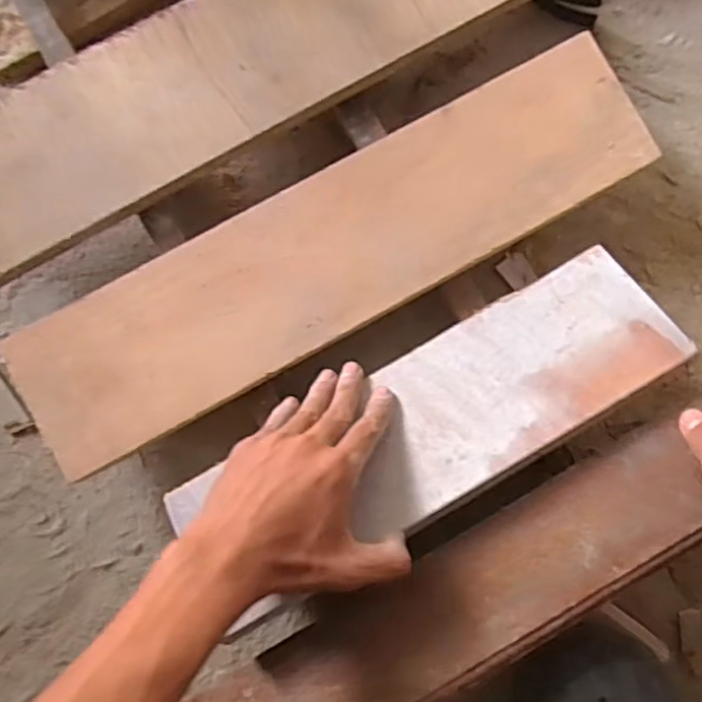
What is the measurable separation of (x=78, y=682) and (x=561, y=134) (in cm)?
45.9

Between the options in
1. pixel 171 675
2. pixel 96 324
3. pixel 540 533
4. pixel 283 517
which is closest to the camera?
pixel 171 675

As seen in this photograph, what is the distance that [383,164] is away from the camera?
0.50m

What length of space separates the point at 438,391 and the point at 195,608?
20.9 centimetres

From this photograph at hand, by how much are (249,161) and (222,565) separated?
0.34 m

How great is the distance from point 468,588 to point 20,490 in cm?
34.2

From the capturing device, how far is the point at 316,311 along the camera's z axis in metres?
0.49

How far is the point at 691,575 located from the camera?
0.50 m

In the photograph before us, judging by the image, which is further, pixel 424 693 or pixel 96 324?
pixel 96 324

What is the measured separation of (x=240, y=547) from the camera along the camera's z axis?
1.208 feet

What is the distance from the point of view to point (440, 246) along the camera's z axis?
498 millimetres

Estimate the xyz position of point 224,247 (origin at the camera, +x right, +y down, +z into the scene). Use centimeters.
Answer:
(-8.8, -7.3, 50.2)

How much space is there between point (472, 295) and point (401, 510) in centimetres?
17.5

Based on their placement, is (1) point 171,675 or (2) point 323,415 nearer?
(1) point 171,675

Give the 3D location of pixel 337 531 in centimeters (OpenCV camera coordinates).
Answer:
(-0.7, 10.6, 39.6)

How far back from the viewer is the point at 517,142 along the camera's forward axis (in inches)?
19.94

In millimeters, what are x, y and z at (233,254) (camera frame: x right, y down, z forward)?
(-82, -68, 500)

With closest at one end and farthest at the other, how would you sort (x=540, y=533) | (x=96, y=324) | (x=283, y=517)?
(x=283, y=517), (x=540, y=533), (x=96, y=324)

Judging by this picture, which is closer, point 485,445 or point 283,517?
point 283,517

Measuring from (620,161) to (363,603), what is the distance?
1.206 ft

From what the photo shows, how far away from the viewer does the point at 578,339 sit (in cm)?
45.7

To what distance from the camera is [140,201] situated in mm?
517

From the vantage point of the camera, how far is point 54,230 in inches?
20.22
